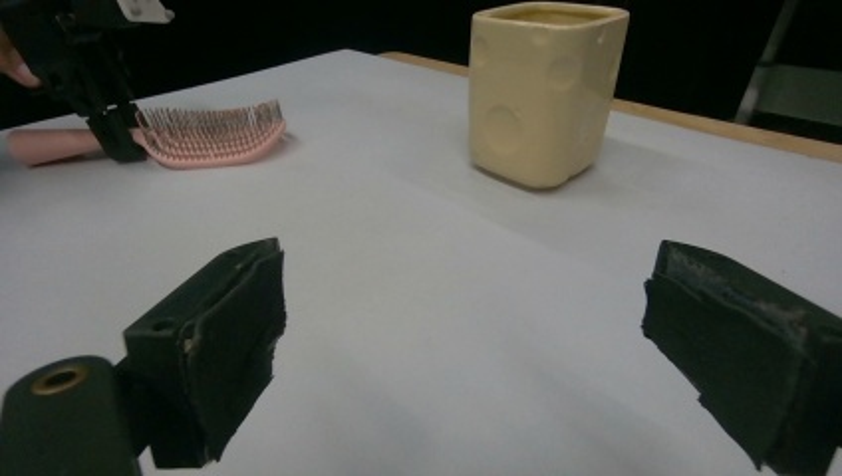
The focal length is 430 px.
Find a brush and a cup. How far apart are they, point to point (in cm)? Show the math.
Brush: at (207, 133), depth ≈ 37.8 cm
Cup: at (545, 94), depth ≈ 26.0 cm
Offset across the image ≈ 26.3 cm
Depth offset = 37.8 − 26.0 = 11.8 cm
Straight-line distance = √(offset across the image² + depth offset²) = √(26.3² + 11.8²) = 28.8 cm
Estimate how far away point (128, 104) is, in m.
0.367
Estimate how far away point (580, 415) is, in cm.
16.9
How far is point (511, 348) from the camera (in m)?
0.197
